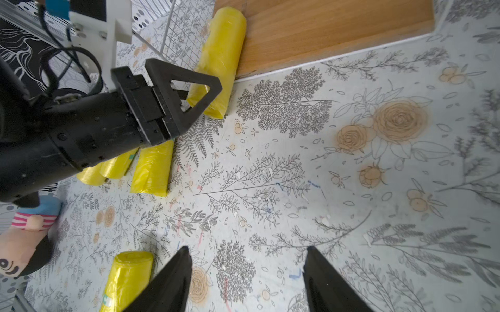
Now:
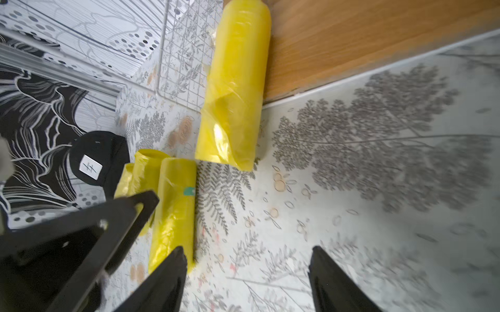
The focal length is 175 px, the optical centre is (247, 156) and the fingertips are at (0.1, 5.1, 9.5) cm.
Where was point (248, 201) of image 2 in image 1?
[215, 142]
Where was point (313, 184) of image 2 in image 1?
[257, 128]
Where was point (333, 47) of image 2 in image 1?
[277, 50]
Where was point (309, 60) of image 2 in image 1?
[263, 55]
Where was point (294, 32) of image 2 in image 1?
[258, 37]
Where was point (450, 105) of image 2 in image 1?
[321, 86]
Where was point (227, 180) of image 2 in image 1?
[202, 130]
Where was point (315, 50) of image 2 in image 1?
[267, 50]
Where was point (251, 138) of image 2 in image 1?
[225, 98]
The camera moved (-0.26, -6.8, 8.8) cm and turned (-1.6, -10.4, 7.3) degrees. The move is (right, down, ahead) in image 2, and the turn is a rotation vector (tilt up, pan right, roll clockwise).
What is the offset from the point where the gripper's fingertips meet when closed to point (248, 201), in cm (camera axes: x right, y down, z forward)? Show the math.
In image 1: (215, 142)
Lens distortion: small, but non-square pixels can throw off triangulation
Estimated depth ≈ 18.3 cm
Right of the camera ≈ 0.1 cm
Down from the camera ≈ 4.5 cm
From the fingertips = (right, down, depth) - fingertips = (0.1, 4.5, 18.3) - (0.1, 5.1, 9.5) = (0.0, -0.6, 8.8) cm
Would closing now pinch that exact spot? no
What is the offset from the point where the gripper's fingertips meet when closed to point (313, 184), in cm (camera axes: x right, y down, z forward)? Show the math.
In image 1: (257, 128)
Lens distortion: small
Corrected for the turn = (257, 128) rotated by (1.6, 10.4, -7.3) degrees = (285, 119)
Shift in y = 119 - 184 = -65 px
Pixels from centre = 119 - 156 = -37 px
Depth = (focal length * move down - pixels from centre * move ahead) / shift = (175 * (-6.8) - (-37) * 8.8) / (-65) = (-1190 - (-325.6)) / (-65) = -864.4 / (-65) = 13.3 cm
Right of the camera = (x - centre x) * depth / focal length = (313 - 247) * 13.3 / 175 = 5.0 cm
Down from the camera = (y - centre y) * depth / focal length = (184 - 156) * 13.3 / 175 = 2.1 cm
From the fingertips = (right, down, depth) - fingertips = (5.0, 2.1, 13.3) - (0.1, 5.1, 9.5) = (4.9, -3.0, 3.8) cm
Would closing now pinch that exact spot? no
